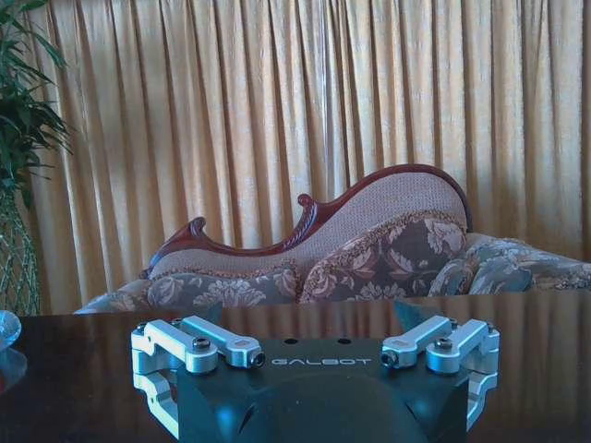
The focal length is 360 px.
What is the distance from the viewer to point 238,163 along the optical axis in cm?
236.0

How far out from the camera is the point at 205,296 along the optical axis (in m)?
1.60

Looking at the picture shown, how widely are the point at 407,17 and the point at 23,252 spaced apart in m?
2.60

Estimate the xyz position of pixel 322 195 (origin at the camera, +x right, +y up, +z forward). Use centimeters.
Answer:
(19.9, 18.3, 234.3)

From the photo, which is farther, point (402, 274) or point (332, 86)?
point (332, 86)

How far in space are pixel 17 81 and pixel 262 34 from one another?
54.61 inches

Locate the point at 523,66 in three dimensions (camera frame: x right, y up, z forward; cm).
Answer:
(142.6, 96.7, 221.0)

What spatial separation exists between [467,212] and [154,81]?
2.05m

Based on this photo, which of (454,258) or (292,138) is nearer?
(454,258)

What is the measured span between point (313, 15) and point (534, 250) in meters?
1.84

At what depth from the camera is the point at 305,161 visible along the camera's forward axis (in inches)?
90.75

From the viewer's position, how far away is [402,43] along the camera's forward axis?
225.2cm

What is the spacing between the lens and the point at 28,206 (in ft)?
6.58

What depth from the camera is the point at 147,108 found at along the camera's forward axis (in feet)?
7.77

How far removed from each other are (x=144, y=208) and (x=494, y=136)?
2.34m

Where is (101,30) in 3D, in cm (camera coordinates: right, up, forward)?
(-124.0, 125.3, 232.6)

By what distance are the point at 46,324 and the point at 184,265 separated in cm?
113.1

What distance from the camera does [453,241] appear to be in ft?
4.96

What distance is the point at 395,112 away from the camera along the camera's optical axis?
2294 millimetres

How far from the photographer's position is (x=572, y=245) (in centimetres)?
226.4

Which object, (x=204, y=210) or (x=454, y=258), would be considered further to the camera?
(x=204, y=210)
